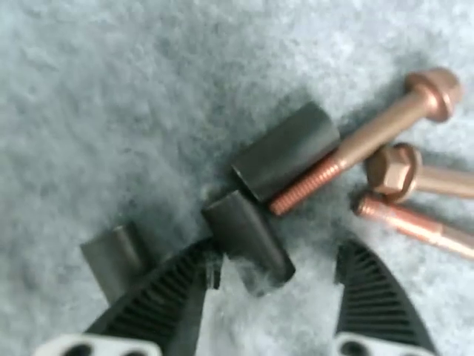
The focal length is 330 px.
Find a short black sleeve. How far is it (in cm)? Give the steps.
Pixel: (249, 239)
Edges: (220, 200), (277, 286)
Size in pixels = sqrt((277 - 220)^2 + (286 - 200)^2) = 103 px
Actual size ≈ 3.7 cm
Distance from the camera = focal length * actual size / size in pixels = 330 * 3.7 / 103 = 11.9 cm
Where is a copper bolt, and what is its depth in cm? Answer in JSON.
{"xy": [386, 124], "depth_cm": 12.0}
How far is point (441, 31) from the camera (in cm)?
12.4
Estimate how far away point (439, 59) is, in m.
0.124
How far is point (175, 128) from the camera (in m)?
0.117
